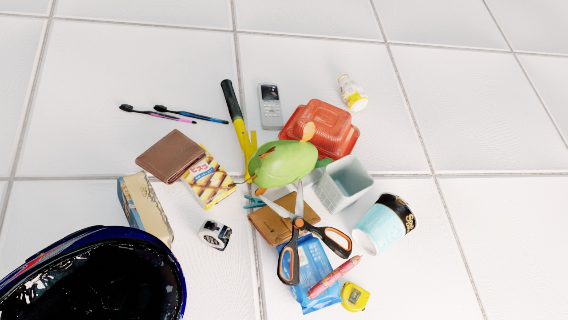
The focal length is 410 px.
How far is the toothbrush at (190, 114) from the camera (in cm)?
102.4
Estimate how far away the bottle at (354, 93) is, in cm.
114.4
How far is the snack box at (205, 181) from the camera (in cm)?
92.8
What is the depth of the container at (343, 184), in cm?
94.2
